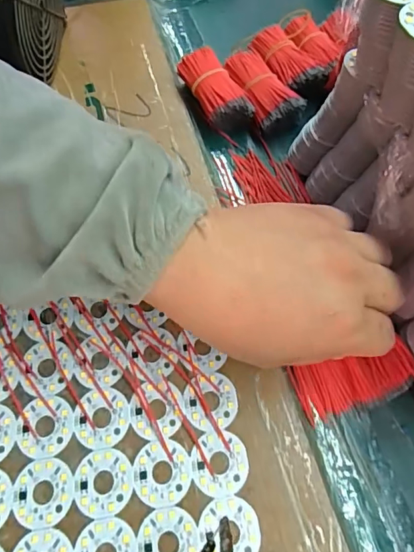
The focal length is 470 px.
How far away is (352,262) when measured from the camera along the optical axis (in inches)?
9.06

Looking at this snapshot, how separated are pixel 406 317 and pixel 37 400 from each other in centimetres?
22.3

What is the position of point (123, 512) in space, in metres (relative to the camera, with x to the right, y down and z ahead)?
(-0.043, 0.115, 0.272)

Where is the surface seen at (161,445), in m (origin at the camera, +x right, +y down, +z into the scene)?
(-0.025, 0.087, 0.283)

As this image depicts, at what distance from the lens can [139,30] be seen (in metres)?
0.400

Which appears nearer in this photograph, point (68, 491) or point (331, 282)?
point (331, 282)

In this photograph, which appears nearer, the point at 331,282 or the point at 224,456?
the point at 331,282

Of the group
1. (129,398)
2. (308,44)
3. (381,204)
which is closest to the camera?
(381,204)

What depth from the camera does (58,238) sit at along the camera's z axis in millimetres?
217

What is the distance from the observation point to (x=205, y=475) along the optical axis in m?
0.279

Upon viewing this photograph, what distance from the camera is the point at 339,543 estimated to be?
275 millimetres

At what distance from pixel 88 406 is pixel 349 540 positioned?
0.153m

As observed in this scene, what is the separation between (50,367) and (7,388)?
2.5cm

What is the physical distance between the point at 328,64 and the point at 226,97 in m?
0.095

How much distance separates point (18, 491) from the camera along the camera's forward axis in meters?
0.272

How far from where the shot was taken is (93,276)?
0.701 ft

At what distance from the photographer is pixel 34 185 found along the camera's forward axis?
8.25 inches

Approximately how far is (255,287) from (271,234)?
2.8cm

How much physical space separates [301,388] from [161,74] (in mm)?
270

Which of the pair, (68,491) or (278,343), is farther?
(68,491)

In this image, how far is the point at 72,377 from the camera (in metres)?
0.293

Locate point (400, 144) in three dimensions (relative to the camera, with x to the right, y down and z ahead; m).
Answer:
(0.105, -0.073, 0.247)

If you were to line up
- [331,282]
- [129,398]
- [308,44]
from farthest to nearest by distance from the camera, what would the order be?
[308,44], [129,398], [331,282]
